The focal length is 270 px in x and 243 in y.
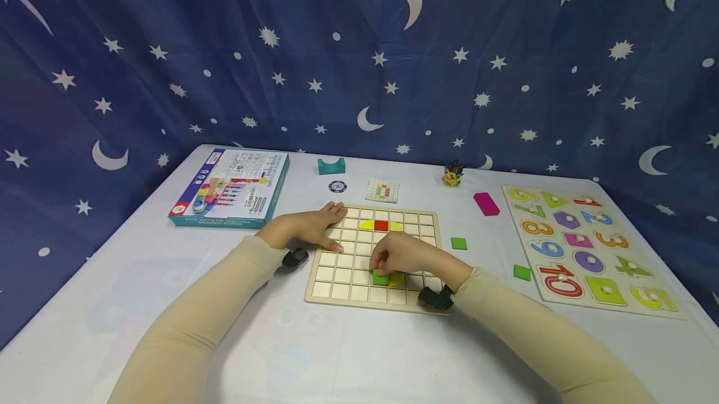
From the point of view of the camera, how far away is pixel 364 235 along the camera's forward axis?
1.630ft

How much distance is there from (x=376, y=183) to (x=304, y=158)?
0.642 ft

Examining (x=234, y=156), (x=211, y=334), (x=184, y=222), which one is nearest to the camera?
(x=211, y=334)

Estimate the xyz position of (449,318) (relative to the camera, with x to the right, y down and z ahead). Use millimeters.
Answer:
(134, 192, 399)

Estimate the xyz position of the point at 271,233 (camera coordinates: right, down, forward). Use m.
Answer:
(-0.126, 0.049, 0.384)

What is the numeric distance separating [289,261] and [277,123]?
35.9cm

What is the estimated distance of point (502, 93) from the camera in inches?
21.19

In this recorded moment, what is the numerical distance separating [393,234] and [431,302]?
11.6 centimetres

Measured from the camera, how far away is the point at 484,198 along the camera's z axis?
0.583 metres

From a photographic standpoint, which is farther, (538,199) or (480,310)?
(538,199)

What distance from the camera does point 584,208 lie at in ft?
1.928

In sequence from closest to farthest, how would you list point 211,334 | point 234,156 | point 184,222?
1. point 211,334
2. point 184,222
3. point 234,156

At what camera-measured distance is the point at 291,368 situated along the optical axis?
1.118ft

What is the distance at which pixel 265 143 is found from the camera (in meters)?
0.650

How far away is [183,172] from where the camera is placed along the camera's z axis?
592 millimetres

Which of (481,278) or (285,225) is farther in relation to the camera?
(285,225)

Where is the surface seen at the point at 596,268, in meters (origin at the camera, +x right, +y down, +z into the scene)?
(0.420, 0.129, 0.475)

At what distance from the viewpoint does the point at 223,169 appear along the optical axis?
22.00 inches

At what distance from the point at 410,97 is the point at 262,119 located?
322 mm

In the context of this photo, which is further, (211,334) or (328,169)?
(328,169)

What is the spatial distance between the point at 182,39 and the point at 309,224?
43.0cm

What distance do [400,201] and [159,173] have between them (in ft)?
1.703

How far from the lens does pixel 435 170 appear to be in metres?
0.661
